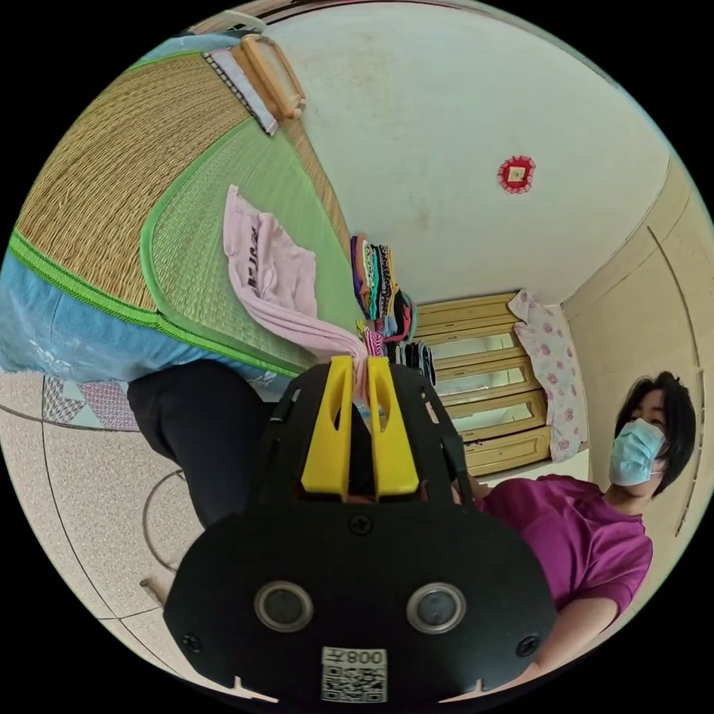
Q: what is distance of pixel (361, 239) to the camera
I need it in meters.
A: approx. 1.490 meters
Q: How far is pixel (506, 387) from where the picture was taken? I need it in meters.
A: approx. 2.204 meters
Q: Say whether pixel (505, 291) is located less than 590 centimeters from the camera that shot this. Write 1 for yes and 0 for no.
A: 1
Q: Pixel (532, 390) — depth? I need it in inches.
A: approx. 81.8 inches
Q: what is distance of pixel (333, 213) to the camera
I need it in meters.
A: approx. 1.099 meters
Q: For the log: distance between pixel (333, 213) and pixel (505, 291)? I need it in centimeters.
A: approx. 255.9 centimeters
